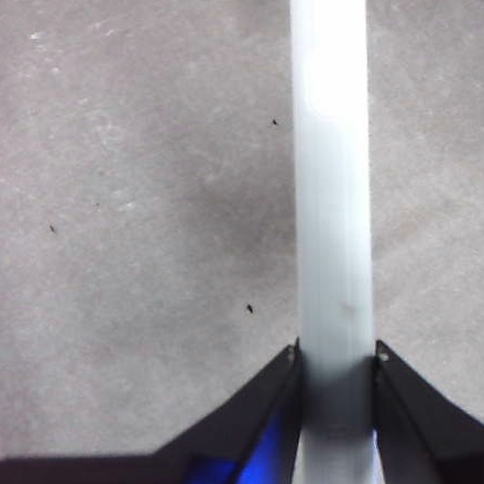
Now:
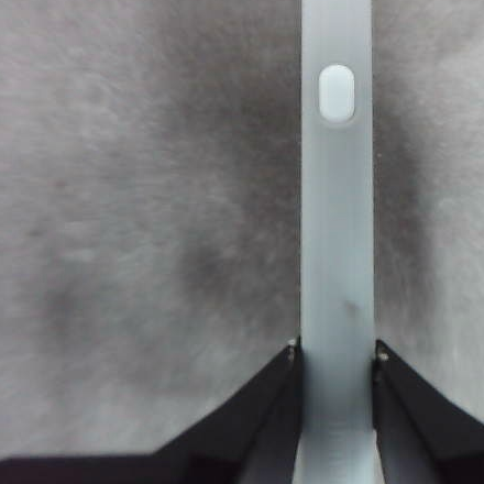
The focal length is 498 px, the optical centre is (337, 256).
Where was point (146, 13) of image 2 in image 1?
[114, 68]
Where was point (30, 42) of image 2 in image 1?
[54, 106]
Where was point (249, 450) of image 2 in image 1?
on the gripper
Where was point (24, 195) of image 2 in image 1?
[83, 187]
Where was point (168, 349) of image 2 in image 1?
[196, 240]
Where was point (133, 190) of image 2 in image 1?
[144, 164]
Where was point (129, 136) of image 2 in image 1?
[130, 136]
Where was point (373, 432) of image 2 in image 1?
moved
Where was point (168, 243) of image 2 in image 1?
[175, 185]
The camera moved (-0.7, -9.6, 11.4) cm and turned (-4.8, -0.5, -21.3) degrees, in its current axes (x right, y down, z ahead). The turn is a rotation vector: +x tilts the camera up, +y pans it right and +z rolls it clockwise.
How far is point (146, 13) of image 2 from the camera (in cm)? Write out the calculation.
Same point in image 1: (114, 68)
Lens distortion: small
Without the rotation = (114, 68) rotated by (4.8, 0.5, 21.3) degrees = (204, -51)
Parallax in y = -51 - 13 = -64 px
Pixels from centre = -51 - 256 = -307 px
Depth = (focal length · move down - pixels from centre · move ahead) / parallax = (498 · (-9.6) - (-307) · 11.4) / (-64) = (-4780.8 - (-3499.8)) / (-64) = -1281 / (-64) = 20.0 cm
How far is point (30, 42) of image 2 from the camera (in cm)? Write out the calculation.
Same point in image 1: (54, 106)
Lens distortion: small
Without the rotation = (54, 106) rotated by (4.8, 0.5, 21.3) degrees = (133, -35)
Parallax in x = 133 - 30 = 103 px
Pixels from centre = 133 - 337 = -204 px
Depth = (focal length · move right - pixels from centre · move ahead) / parallax = (498 · (-0.7) - (-204) · 11.4) / 103 = (-348.6 - (-2325.6)) / 103 = 1977 / 103 = 19.2 cm
